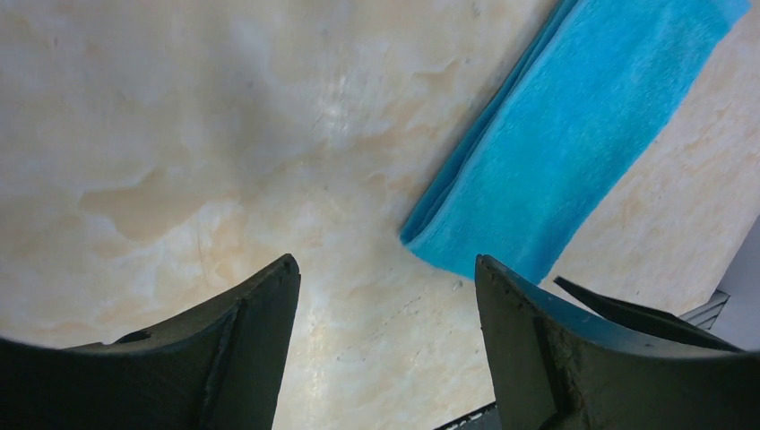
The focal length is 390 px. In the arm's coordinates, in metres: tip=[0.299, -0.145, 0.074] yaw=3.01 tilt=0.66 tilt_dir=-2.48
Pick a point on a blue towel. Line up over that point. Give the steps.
Blue towel: pixel (590, 96)
Where the gripper would land: (328, 209)
Offset right in the image: about 0.171 m
Offset up in the image: about 0.049 m
Image right, in the arm's axes = (cos(yaw), sin(yaw)) = (cos(3.01), sin(3.01)) = (-0.991, 0.131)
Image up, in the arm's axes = (-sin(yaw), cos(yaw)) = (-0.131, -0.991)
Move = offset right * image right + offset up * image up = 0.171 * (-0.991, 0.131) + 0.049 * (-0.131, -0.991) = (-0.176, -0.026) m
Goal = tip + move = (0.299, -0.145) + (-0.176, -0.026) = (0.123, -0.171) m
Distance to move = sqrt((-0.176)^2 + (-0.026)^2) = 0.178 m
Lined up before the move (within 0.02 m)? 0.178 >= 0.02, so no
